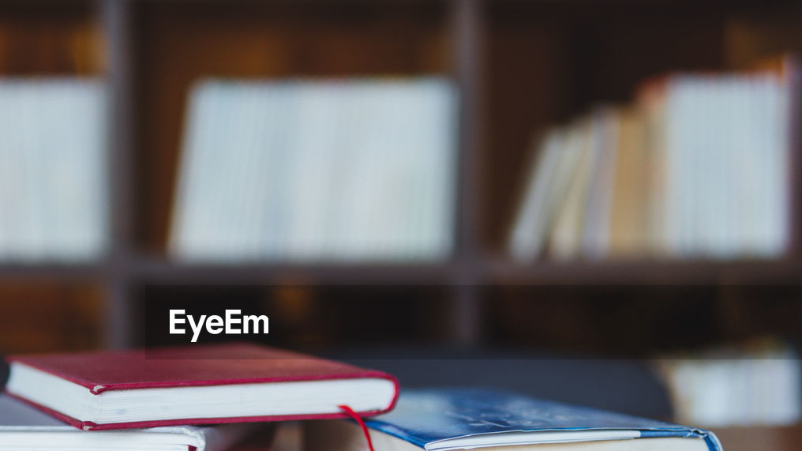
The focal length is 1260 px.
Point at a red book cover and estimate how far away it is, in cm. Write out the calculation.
Pixel: (192, 373)
Edge pixels: (7, 358), (395, 380)
Size in the image = √((395 − 7)² + (380 − 358)²) = 389 px
Actual size ≈ 19.9 cm
Distance from the camera = focal length × actual size / size in the image = 1260 × 19.9 / 389 = 64.5 cm
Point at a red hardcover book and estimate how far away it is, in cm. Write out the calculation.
Pixel: (196, 387)
Edge pixels: (6, 387), (397, 387)
Size in the image = 397 − 6 = 391 px
Actual size ≈ 18.8 cm
Distance from the camera = focal length × actual size / size in the image = 1260 × 18.8 / 391 = 60.6 cm
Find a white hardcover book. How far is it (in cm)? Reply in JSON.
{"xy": [45, 439], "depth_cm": 59.3}
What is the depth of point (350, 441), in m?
0.655
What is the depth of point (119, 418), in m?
0.584
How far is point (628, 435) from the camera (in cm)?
59.0
